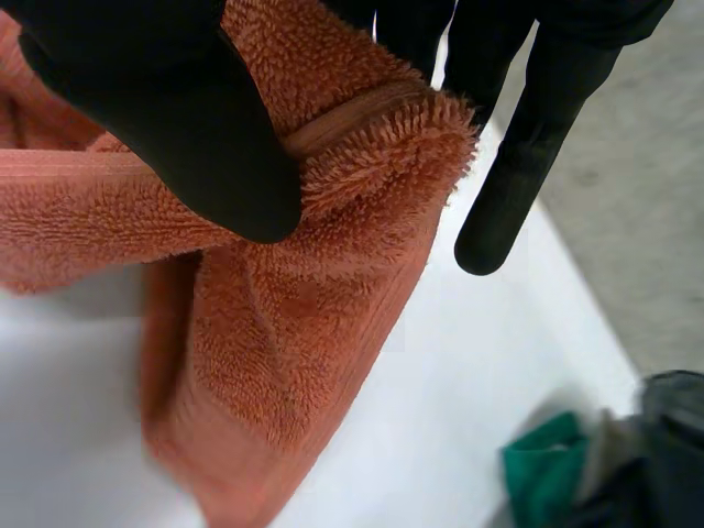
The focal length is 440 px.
Measured from the camera, the farther of the spot at pixel column 686, row 447 and the spot at pixel column 587, row 446 is the spot at pixel column 587, row 446.
Of the spot at pixel column 699, row 274 and the spot at pixel column 460, row 409, the one nearer the lens is the spot at pixel column 460, row 409.
Looking through the camera, the spot at pixel column 670, row 385 is about 31cm away.
The distance from the camera to the spot at pixel column 351, row 451 comes out to 26cm.
Measured point to point, the spot at pixel column 682, row 439 and the spot at pixel column 587, row 446 are 9cm apart.
The estimated depth of the spot at pixel column 682, row 439 from the camera is 29cm.
